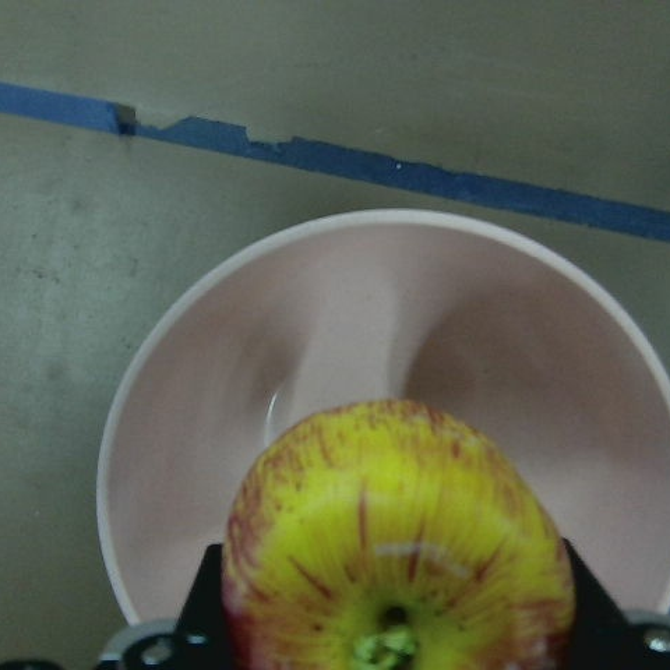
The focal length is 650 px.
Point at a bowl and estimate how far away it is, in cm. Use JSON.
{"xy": [444, 310], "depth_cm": 21.0}
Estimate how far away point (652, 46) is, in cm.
20.8
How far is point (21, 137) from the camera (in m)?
0.22
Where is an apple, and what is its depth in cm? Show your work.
Position in the image: (391, 545)
Opposite edges: (226, 534), (559, 534)
Apparent size = 559 - 226 = 333 px
Physical size ~ 6.4 cm
Depth = focal length * physical size / apparent size = 650 * 6.4 / 333 = 12.5 cm
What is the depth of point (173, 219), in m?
0.22
